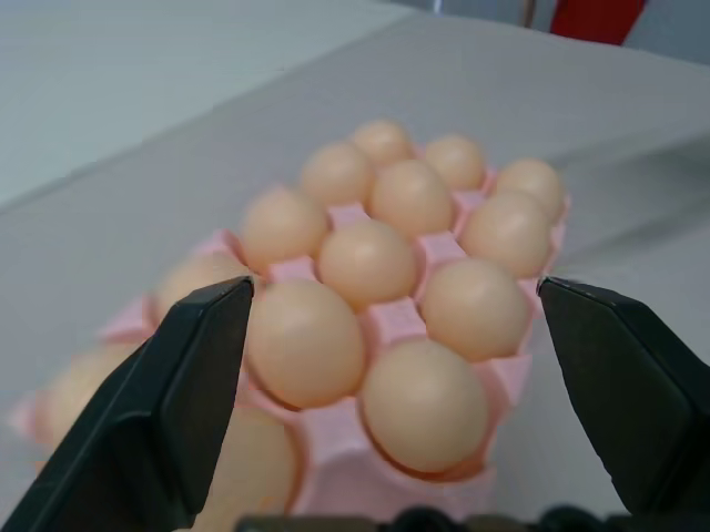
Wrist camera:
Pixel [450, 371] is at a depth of 13.2 centimeters.
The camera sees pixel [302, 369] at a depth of 13.5 centimeters.
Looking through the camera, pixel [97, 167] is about 26.6 centimeters away.
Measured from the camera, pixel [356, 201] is 20.8 centimeters away.
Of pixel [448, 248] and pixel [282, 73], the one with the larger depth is pixel [282, 73].
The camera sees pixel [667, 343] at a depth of 7.0 centimeters.
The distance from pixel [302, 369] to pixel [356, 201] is 9.8 centimeters.
